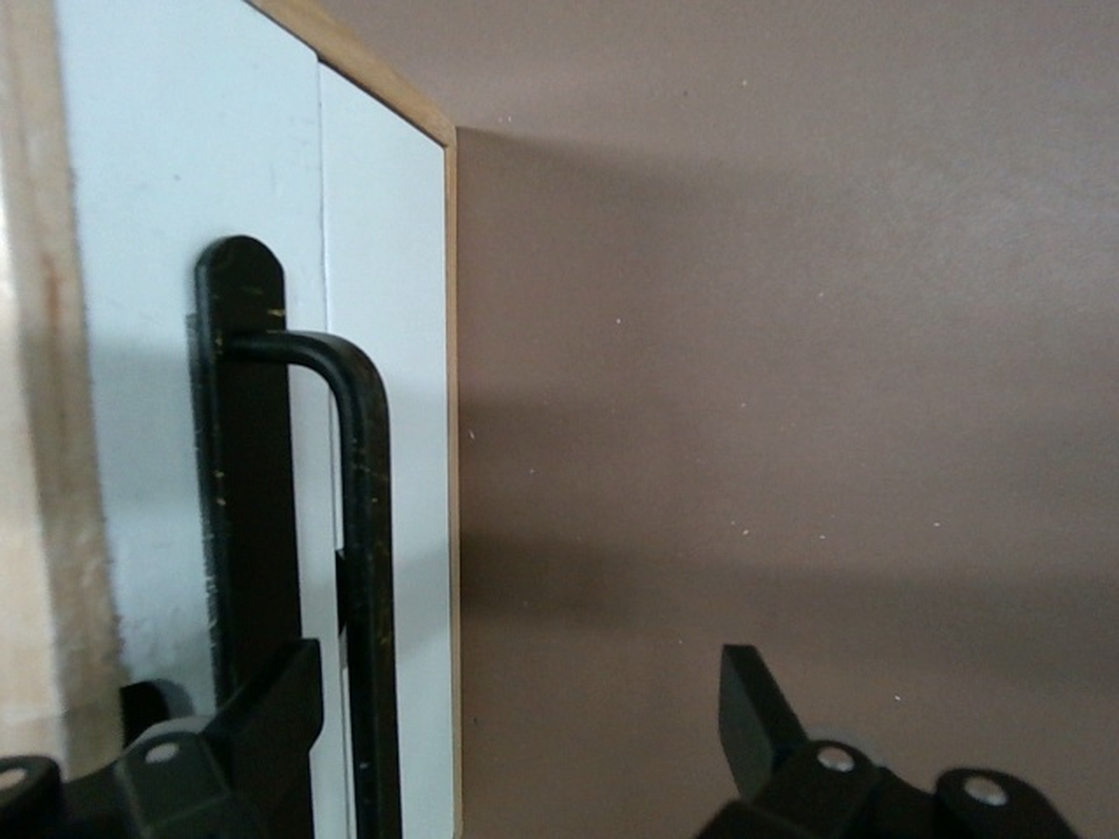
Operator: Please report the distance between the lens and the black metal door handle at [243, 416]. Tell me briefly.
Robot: About 15.0 centimeters from the camera.
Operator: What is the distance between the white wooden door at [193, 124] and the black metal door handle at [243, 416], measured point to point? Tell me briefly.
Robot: Just about 6.1 centimeters.
